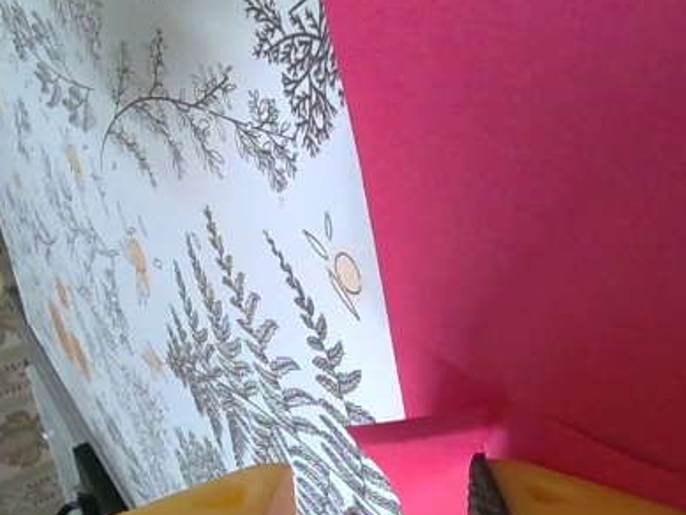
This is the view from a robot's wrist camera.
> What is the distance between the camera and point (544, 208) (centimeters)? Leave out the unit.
7.5
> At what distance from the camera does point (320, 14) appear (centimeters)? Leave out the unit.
10.0
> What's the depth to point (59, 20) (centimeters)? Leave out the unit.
21.6
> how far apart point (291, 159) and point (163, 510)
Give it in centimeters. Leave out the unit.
6.3
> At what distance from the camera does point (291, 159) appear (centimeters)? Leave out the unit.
12.0
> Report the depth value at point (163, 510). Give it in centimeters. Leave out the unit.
7.7
